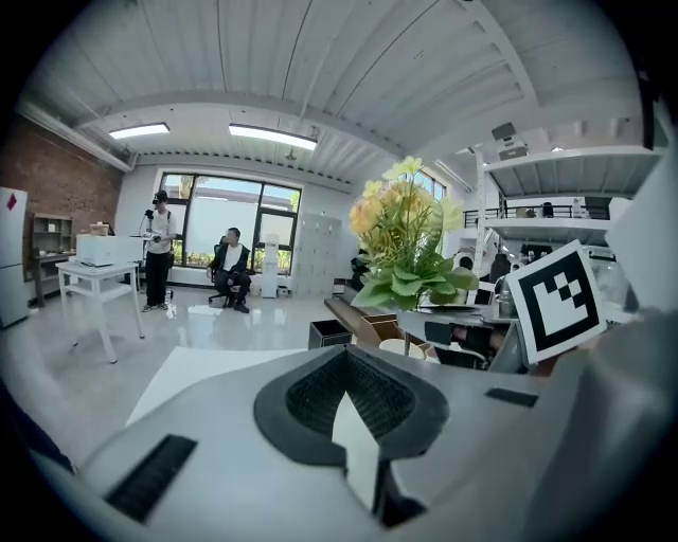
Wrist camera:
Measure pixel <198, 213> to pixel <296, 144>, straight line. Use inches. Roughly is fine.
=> 109 in
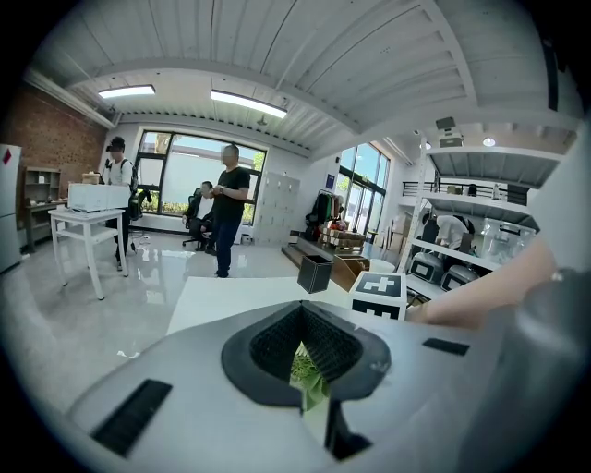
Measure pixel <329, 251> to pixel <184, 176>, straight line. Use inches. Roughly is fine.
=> 156 in
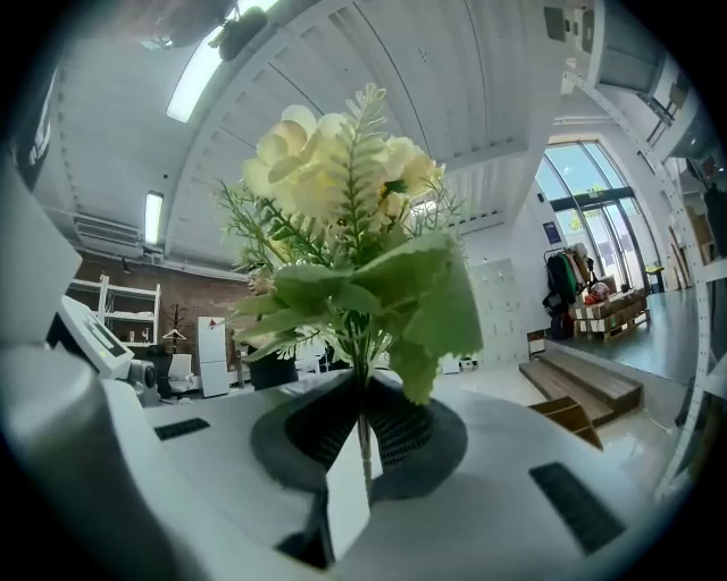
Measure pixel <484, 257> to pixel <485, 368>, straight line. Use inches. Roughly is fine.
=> 81 in
